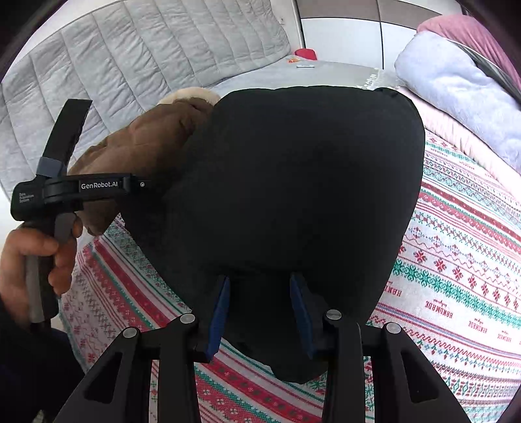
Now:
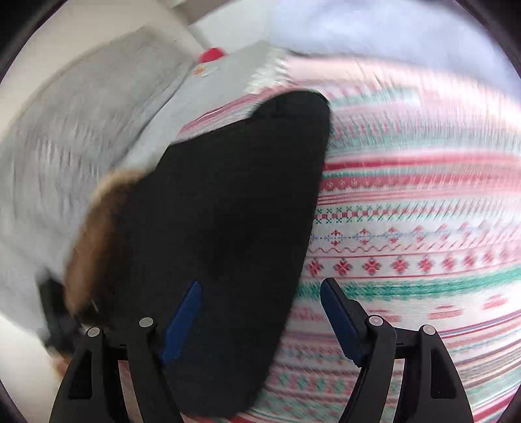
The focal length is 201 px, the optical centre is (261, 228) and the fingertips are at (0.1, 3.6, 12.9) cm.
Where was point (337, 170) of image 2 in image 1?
[424, 187]
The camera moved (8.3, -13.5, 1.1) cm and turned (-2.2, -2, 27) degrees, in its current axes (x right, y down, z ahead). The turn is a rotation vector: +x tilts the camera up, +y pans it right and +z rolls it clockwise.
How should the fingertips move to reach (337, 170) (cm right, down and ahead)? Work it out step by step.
Same point in image 1: (424, 187)
Lens distortion: too large to triangulate
Depth by eye ~ 22.5 cm
Right of the camera ~ 9.2 cm
Down from the camera ~ -6.9 cm
Offset = (right, down, depth) - fingertips = (9.2, -6.9, 22.5) - (0.1, 3.6, 12.9) = (9.1, -10.5, 9.6) cm
Between the fingers? no
